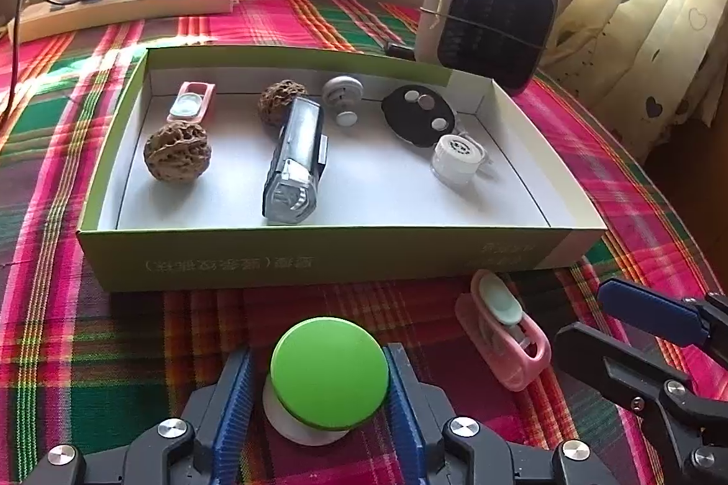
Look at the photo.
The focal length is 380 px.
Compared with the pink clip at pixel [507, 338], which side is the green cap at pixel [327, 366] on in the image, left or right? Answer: left
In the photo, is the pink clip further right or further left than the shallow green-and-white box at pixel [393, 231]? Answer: right
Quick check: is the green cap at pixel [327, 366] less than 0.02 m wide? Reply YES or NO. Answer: NO
